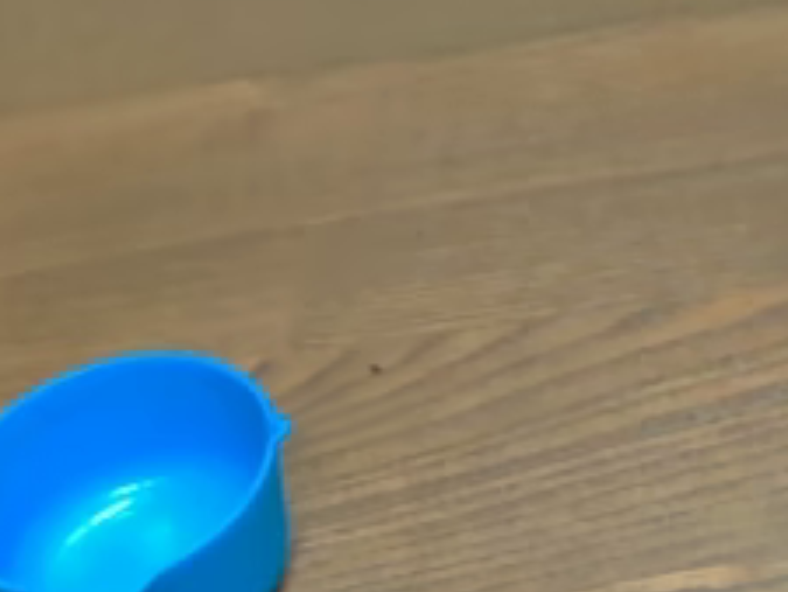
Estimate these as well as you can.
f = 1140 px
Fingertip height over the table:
16.9 cm.
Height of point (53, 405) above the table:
4.2 cm.
